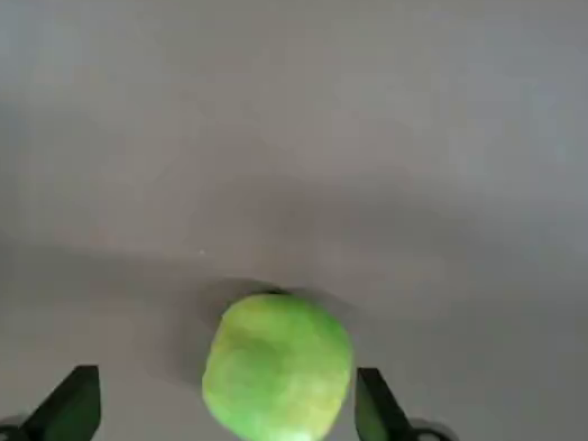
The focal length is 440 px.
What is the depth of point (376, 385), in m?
0.124
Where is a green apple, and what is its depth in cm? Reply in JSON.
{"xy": [277, 375], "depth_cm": 20.4}
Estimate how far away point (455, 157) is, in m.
0.254
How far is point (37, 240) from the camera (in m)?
0.252
